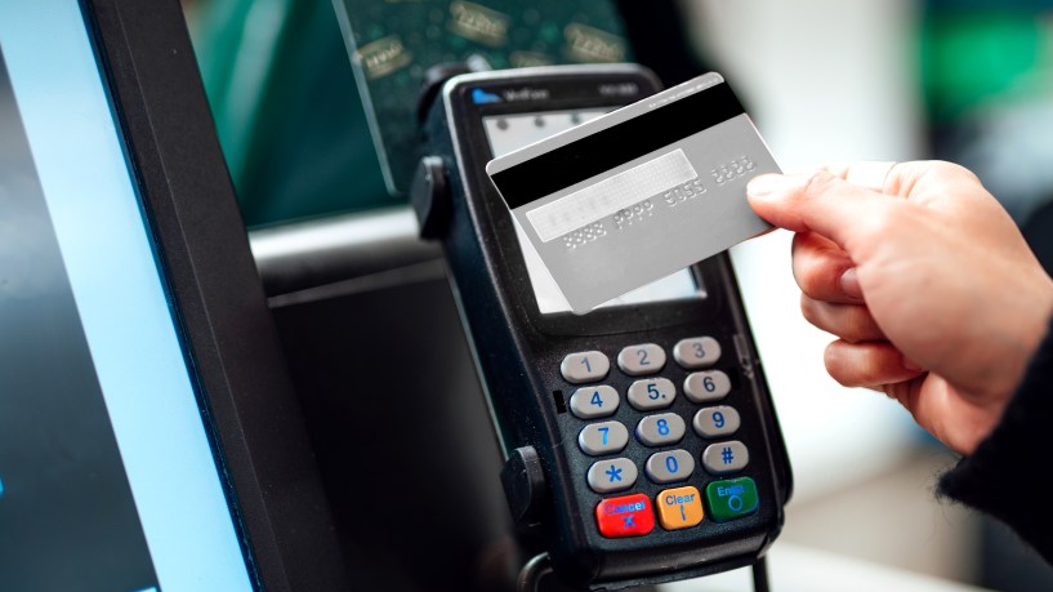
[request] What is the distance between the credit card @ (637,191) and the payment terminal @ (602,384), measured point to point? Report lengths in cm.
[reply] That's roughly 6.3 cm.
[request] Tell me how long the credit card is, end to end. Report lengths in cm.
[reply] I'd put the credit card at 8.0 cm.
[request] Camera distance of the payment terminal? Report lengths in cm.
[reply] Roughly 52.8 cm.
